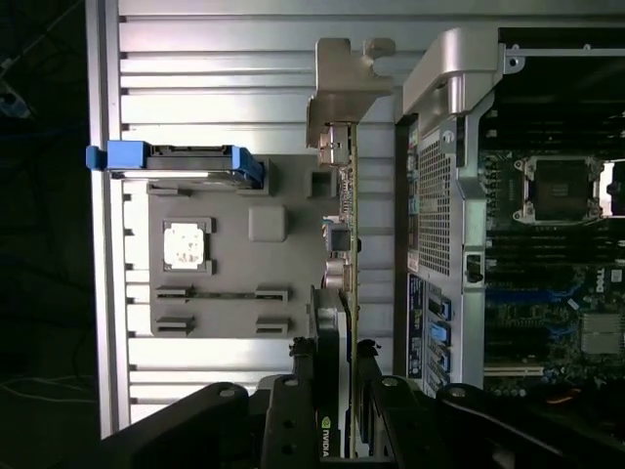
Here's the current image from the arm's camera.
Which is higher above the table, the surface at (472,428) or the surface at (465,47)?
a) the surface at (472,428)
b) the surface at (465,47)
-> a
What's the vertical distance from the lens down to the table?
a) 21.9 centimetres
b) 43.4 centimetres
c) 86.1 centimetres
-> b
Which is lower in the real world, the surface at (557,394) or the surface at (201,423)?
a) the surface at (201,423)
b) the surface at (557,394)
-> b
